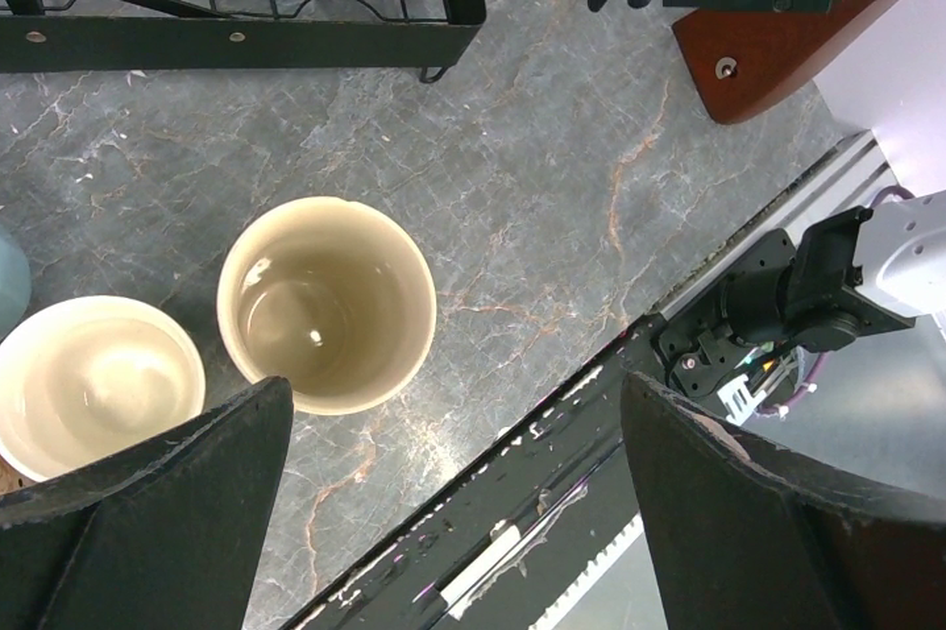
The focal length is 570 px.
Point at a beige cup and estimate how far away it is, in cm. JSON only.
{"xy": [324, 303], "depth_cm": 37.0}
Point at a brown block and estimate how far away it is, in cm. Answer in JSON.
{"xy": [763, 53], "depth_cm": 47.8}
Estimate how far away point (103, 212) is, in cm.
33.2
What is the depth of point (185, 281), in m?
0.345
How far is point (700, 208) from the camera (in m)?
0.517
